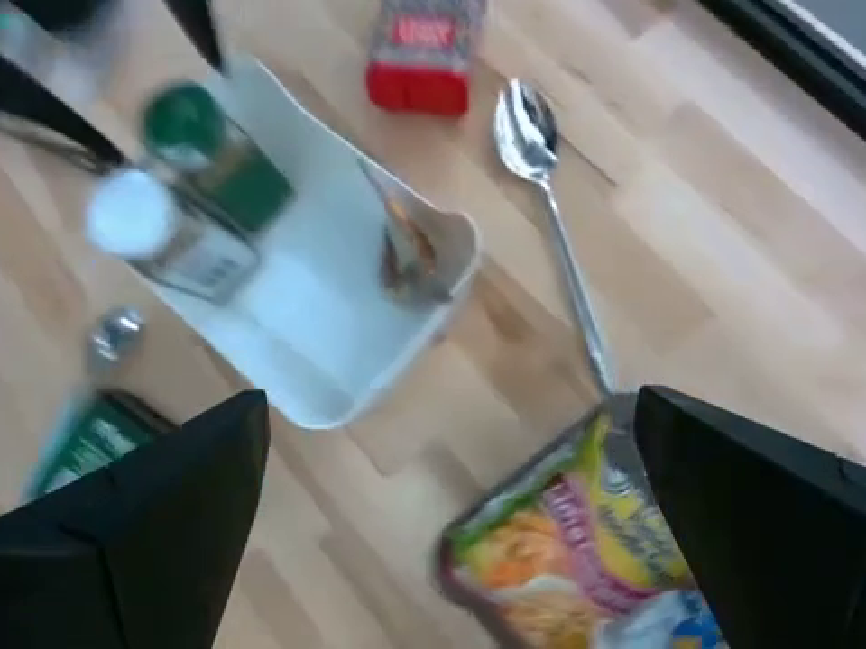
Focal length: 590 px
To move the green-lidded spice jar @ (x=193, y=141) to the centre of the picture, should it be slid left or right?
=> right
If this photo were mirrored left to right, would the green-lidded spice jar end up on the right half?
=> yes
